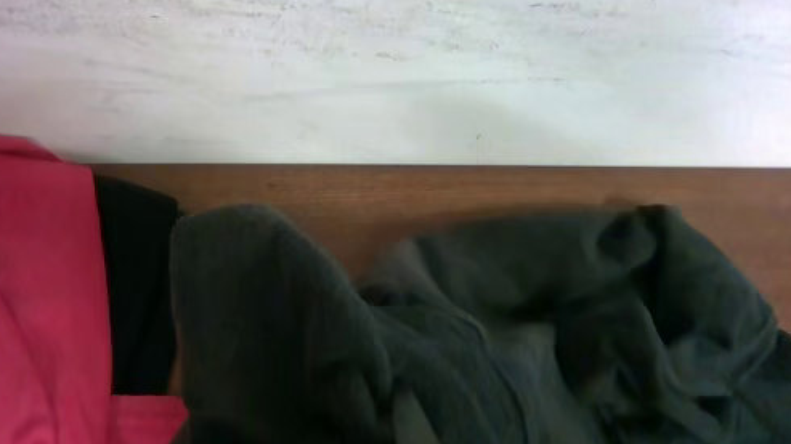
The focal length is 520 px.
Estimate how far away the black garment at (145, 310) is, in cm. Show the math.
True span ≈ 12.7 cm
Edges: (135, 185), (153, 394)
Apparent span = √((153 − 135)² + (394 − 185)²) = 210 px
Depth = focal length × true span / apparent span = 520 × 12.7 / 210 = 31.4 cm
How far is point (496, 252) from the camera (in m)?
0.33
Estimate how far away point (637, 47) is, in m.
0.28
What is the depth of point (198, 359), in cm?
10.9
